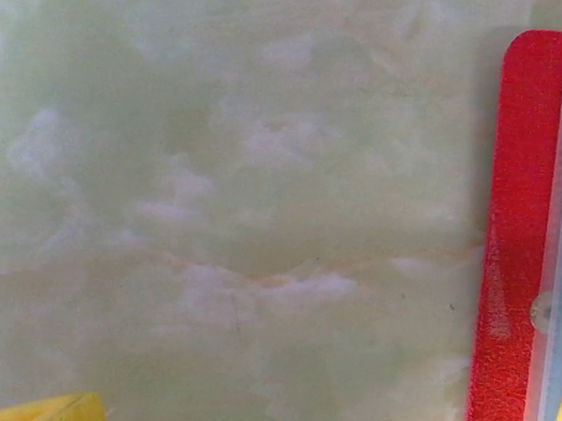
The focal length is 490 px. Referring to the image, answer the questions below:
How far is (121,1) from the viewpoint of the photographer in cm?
10.6

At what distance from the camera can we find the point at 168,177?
0.336 ft

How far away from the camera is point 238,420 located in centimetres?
9.7

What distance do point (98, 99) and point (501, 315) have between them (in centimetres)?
9.4

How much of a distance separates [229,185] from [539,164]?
2.47 inches

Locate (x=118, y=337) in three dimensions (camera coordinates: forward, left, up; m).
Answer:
(0.101, 0.033, -0.026)

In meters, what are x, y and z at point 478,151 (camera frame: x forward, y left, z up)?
(0.097, -0.040, 0.012)

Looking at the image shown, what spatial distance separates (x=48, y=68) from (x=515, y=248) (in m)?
0.10

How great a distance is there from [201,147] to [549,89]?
7.2cm

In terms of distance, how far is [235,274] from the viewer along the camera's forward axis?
0.10m

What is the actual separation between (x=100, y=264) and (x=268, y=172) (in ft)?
0.13

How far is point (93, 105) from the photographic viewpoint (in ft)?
0.34

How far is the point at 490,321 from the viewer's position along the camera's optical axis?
0.307ft

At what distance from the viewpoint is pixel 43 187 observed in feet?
0.34

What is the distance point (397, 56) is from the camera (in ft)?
0.33

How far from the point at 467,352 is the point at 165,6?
0.310 ft

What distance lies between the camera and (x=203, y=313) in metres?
0.10

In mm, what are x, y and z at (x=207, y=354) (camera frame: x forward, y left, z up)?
(99, 15, -29)
